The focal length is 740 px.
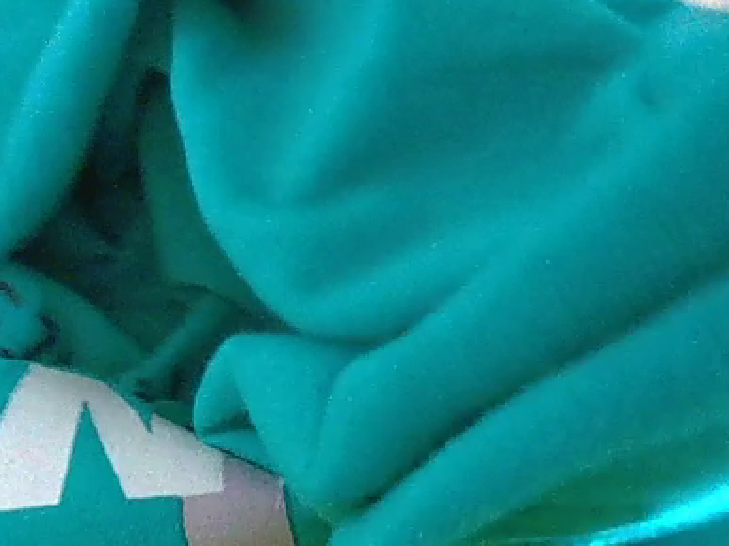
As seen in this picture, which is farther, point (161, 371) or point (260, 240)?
point (161, 371)

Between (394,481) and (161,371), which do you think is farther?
(161,371)

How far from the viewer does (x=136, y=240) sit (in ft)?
0.520

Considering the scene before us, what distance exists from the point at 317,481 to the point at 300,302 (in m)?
0.025

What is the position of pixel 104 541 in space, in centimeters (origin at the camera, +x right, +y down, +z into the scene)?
(-3.1, 3.2, 8.5)

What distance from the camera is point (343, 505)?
71mm

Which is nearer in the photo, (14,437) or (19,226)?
(14,437)

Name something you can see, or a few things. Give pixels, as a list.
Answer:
- teal cloth (528, 136)

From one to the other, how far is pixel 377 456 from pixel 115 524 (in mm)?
38

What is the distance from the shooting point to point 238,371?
3.70 inches

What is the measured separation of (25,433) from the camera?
93 mm

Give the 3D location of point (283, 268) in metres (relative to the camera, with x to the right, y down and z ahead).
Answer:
(-0.010, 0.000, 0.093)

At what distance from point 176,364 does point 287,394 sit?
2.58 inches

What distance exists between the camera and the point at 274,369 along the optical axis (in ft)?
0.290

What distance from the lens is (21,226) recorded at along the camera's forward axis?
14.6 cm

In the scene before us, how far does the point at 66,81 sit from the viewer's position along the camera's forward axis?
129 mm

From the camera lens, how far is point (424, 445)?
6.7 cm
